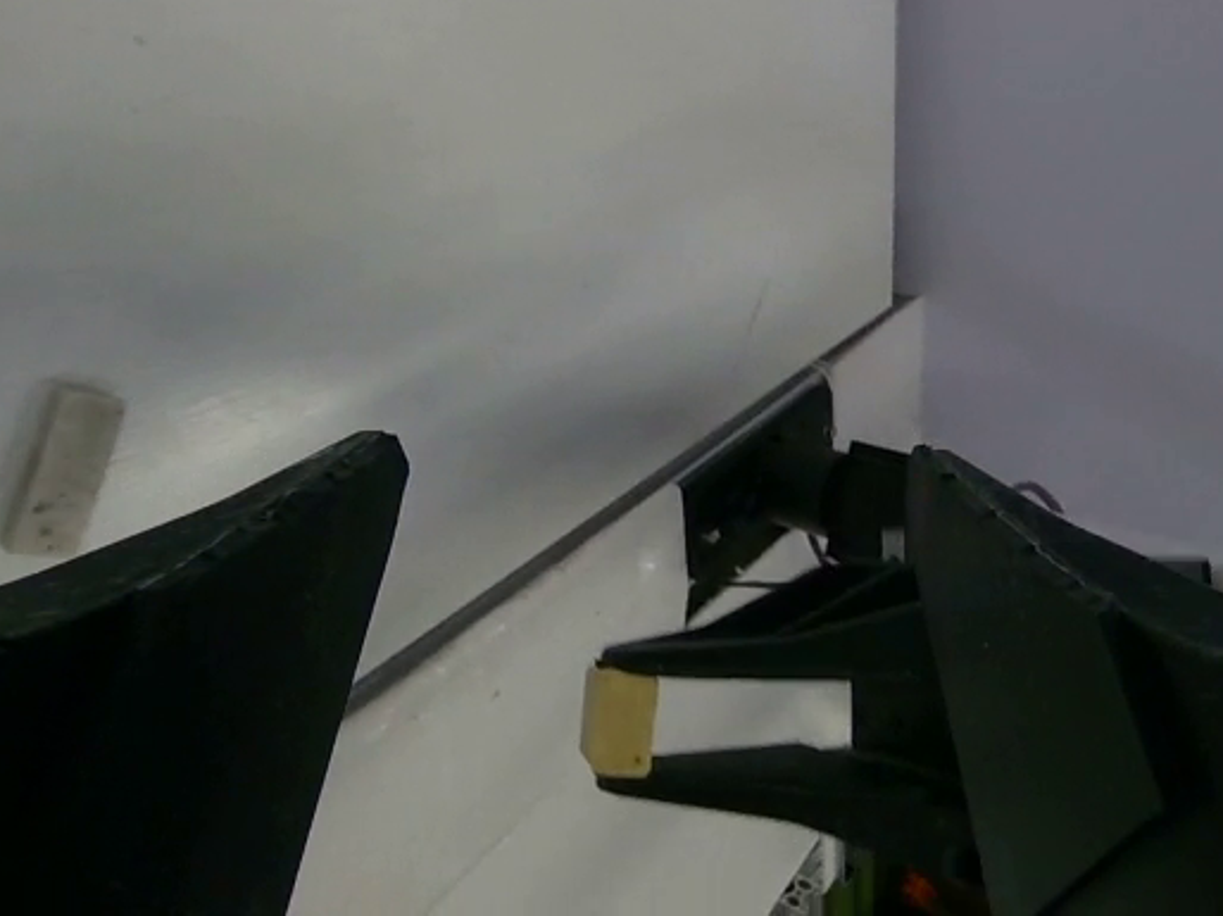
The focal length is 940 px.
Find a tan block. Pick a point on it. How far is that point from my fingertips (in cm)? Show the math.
Where the fingertips would meet: pixel (647, 458), depth ≈ 14.9 cm
Tan block: pixel (619, 722), depth ≈ 20.3 cm
Ahead = object depth − fingertip depth = 20.3 − 14.9 = 5.4 cm
Right of the fingertips ≈ -0.8 cm
Down from the fingertips ≈ 6.4 cm
Distance = √(ahead² + right² + down²) = √(5.4² + (-0.8)² + 6.4²) = 8.4 cm
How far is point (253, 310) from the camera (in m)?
0.352
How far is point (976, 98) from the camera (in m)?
0.791
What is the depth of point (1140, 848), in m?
0.073
